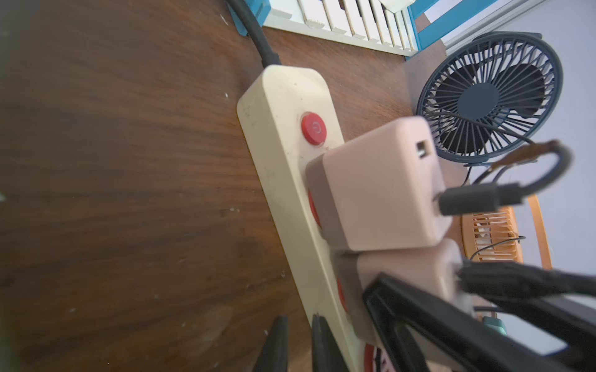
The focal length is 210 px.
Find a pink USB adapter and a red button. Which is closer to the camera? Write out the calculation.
Pink USB adapter: pixel (380, 183), depth: about 8.6 cm
Red button: pixel (313, 128), depth: about 11.1 cm
Comparison: 8.6 < 11.1
Closer to the camera: pink USB adapter
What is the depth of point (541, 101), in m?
0.220
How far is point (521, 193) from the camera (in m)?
0.075
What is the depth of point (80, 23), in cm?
8.0
